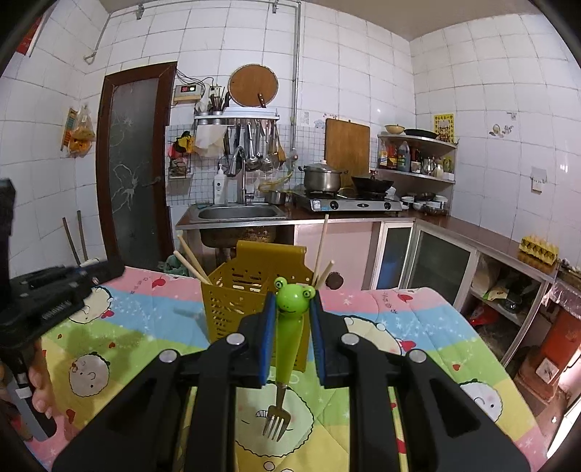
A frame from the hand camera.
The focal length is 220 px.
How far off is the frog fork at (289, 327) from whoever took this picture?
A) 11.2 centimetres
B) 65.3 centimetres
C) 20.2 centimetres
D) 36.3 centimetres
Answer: A
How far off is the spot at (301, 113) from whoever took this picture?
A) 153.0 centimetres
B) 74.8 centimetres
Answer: A
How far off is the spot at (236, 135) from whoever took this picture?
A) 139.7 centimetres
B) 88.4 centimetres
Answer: A
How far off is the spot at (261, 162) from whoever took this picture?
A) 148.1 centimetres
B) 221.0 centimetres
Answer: A
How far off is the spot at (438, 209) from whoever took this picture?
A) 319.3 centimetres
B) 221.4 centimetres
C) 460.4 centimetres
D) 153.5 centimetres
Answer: D
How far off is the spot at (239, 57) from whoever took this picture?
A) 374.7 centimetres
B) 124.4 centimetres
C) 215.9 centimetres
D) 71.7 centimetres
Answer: B
